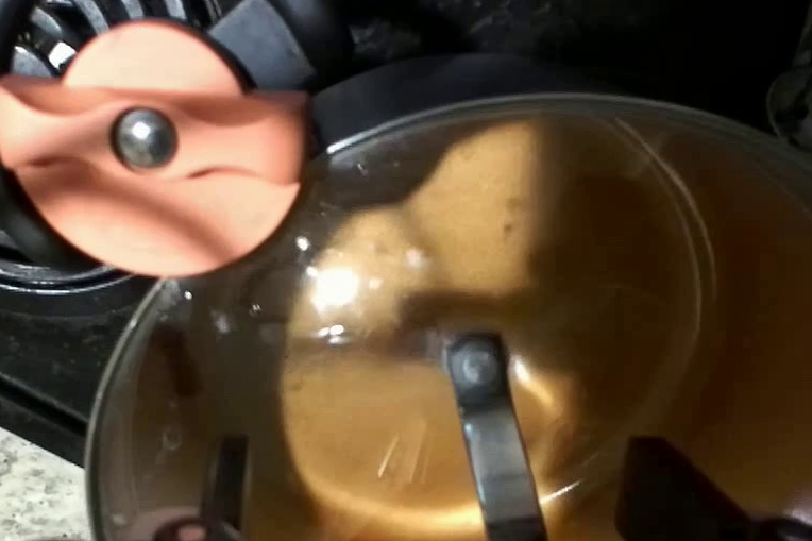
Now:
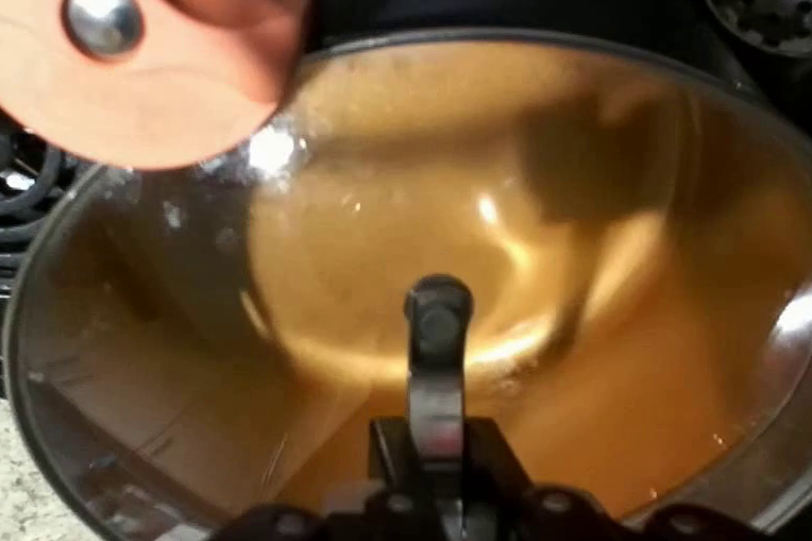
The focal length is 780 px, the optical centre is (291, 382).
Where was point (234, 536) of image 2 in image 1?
on the gripper
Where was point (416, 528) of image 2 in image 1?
on the gripper
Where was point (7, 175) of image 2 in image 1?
hidden
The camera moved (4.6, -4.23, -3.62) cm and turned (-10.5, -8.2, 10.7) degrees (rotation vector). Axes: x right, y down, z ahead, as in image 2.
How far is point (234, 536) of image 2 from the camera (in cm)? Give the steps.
Same point in image 1: it moves with the camera, so can't triangulate
Depth by eye: about 11.8 cm
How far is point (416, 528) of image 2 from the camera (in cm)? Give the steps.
Same point in image 1: it moves with the camera, so can't triangulate
Depth by eye: about 12.1 cm
